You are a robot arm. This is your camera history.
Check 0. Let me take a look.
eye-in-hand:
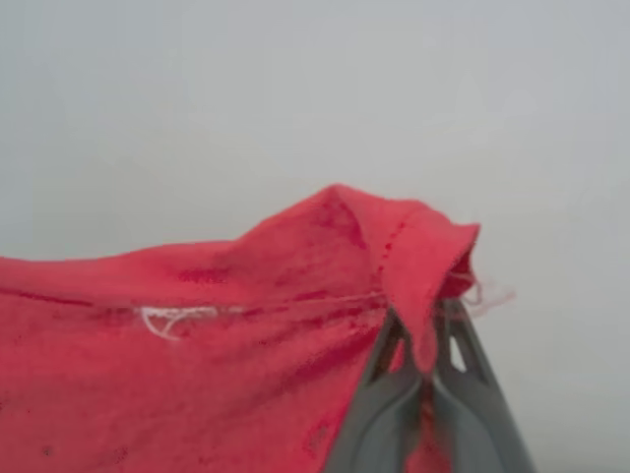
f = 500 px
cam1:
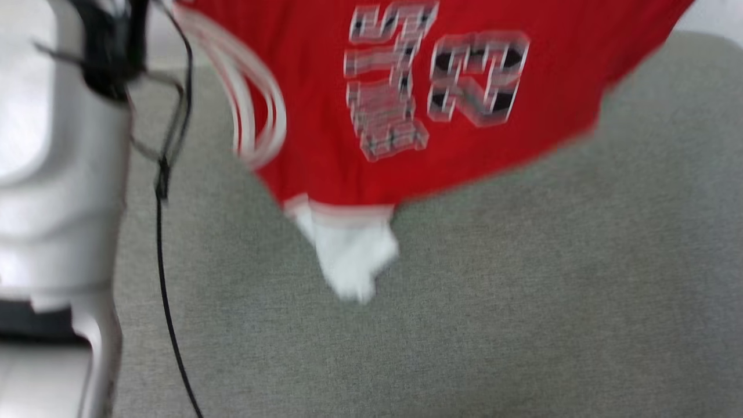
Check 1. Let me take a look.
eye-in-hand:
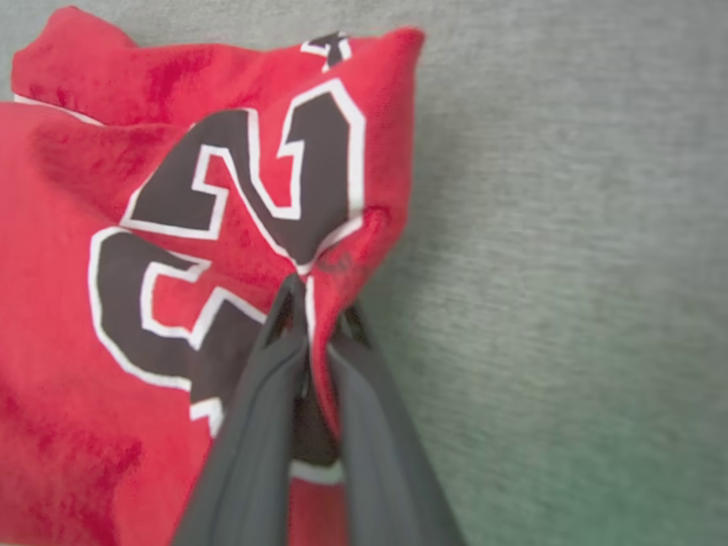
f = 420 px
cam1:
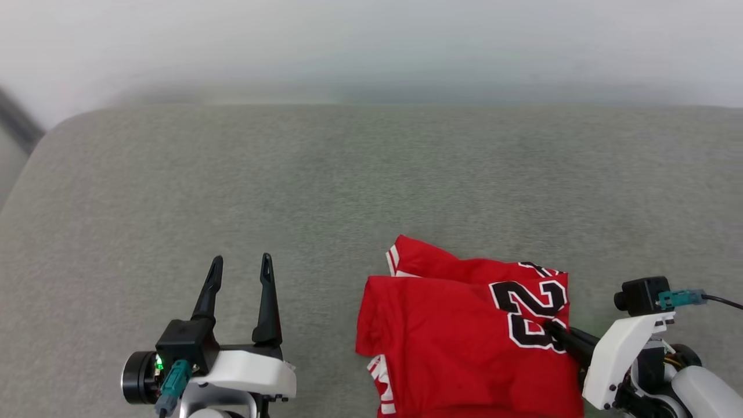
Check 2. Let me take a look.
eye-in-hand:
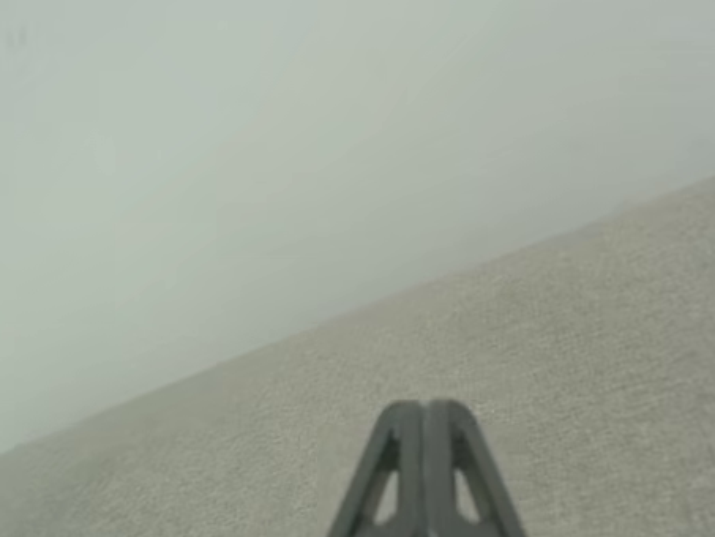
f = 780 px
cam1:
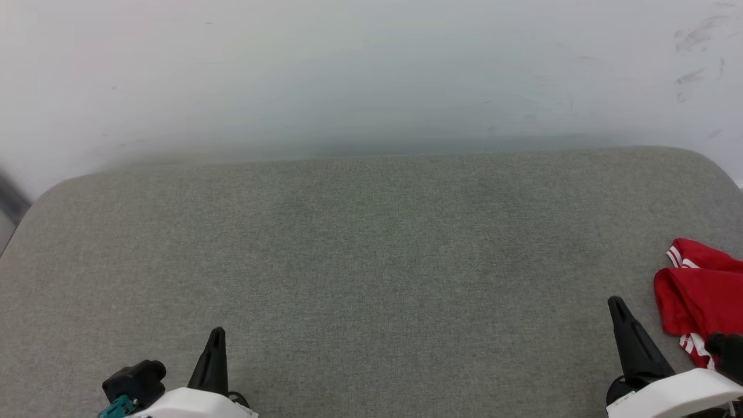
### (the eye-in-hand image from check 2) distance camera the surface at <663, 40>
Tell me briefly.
The depth is 0.602 m.

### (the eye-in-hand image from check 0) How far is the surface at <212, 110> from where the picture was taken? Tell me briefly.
About 0.451 m.

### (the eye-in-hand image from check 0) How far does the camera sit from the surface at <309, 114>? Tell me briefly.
Approximately 0.428 m.

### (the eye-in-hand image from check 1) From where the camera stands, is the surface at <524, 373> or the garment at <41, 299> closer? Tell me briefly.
The surface at <524, 373>, I think.

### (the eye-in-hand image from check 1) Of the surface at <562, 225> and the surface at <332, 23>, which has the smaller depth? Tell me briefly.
Should be the surface at <562, 225>.

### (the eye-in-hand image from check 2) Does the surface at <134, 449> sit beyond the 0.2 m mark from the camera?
yes

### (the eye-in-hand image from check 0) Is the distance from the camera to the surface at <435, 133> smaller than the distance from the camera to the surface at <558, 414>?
yes

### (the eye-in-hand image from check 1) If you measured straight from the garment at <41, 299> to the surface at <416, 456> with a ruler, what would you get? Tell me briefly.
~0.135 m

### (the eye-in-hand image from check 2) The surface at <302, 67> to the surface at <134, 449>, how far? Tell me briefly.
I get 0.337 m.

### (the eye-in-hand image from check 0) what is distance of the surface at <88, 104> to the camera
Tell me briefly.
0.481 m, roughly.

